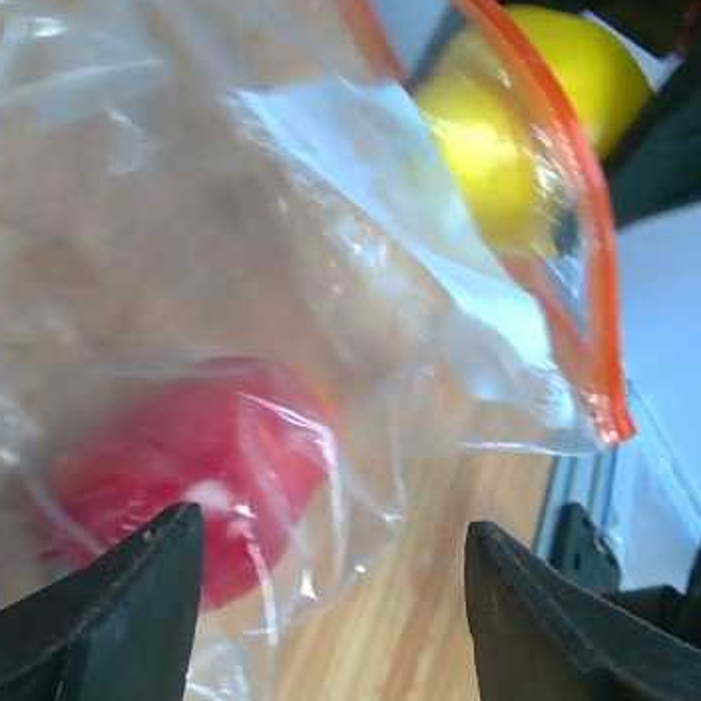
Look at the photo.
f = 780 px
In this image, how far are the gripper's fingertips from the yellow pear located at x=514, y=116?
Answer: 130mm
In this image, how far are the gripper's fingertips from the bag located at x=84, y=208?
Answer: 182mm
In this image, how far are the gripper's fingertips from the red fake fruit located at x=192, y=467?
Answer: 65mm
